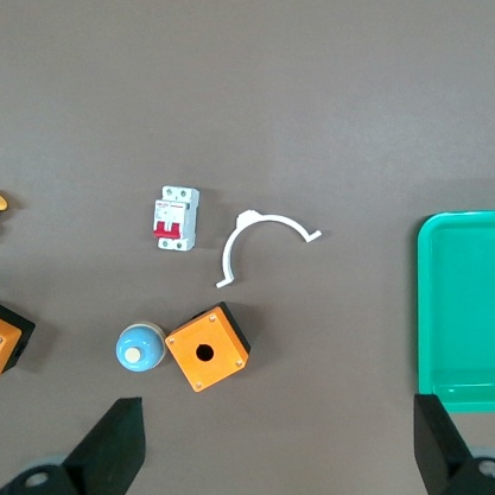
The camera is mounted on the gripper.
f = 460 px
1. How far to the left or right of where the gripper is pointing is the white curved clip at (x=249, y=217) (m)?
Roughly 0.061 m to the left for the white curved clip at (x=249, y=217).
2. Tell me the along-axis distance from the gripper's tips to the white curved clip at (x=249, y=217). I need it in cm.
The white curved clip at (x=249, y=217): 43.6 cm.
